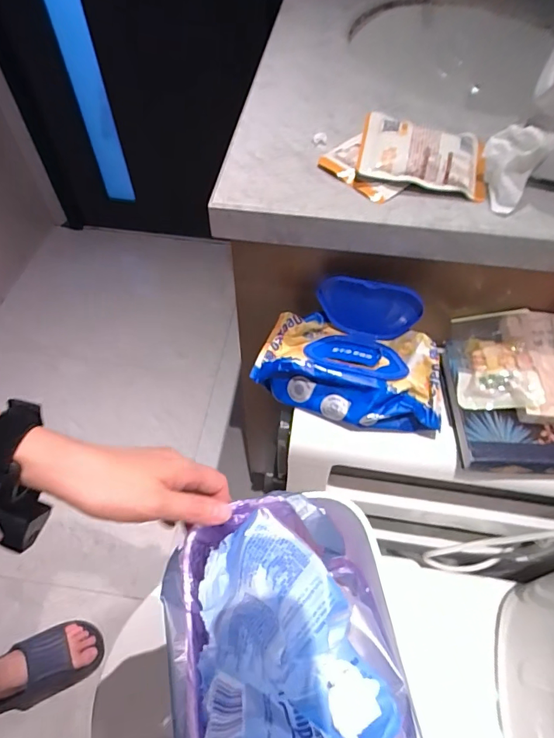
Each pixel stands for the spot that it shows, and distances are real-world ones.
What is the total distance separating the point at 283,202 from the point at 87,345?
3.974 feet

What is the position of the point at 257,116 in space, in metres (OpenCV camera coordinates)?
(-0.023, -0.293, 0.505)

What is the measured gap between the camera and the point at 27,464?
10.25 inches

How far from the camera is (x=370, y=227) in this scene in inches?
15.87

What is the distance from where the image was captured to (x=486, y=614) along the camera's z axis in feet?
2.030

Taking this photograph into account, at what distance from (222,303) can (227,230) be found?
1036 mm

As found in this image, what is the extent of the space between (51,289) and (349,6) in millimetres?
1297

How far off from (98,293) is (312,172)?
4.281ft

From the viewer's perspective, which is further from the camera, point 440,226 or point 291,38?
point 291,38

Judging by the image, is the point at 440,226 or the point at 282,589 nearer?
the point at 282,589

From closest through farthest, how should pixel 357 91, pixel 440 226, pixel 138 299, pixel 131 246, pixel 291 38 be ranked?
pixel 440 226, pixel 357 91, pixel 291 38, pixel 138 299, pixel 131 246

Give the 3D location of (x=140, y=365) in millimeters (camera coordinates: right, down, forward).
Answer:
(-442, -10, 1408)

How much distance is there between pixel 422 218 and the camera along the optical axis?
40.1cm

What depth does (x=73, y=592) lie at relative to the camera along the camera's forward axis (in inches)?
38.26

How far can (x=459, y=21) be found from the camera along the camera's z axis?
2.605ft

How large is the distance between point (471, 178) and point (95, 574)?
3.448 ft

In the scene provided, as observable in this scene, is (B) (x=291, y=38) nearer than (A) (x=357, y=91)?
No

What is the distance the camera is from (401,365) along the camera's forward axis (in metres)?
0.456

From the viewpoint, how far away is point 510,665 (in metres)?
0.563

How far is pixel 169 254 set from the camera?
164.7cm

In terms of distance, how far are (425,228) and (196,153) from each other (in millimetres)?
1154

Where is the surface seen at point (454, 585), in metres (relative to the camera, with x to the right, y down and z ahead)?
(0.259, 0.316, 0.634)

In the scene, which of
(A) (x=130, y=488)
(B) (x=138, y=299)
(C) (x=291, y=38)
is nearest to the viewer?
(A) (x=130, y=488)
